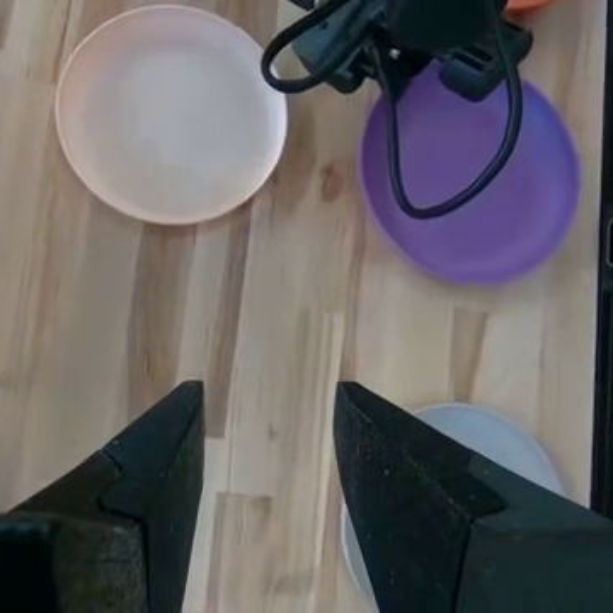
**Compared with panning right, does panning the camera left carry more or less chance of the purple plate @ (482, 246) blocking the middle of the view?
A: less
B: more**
A

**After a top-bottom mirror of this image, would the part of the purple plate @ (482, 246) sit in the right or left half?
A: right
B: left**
A

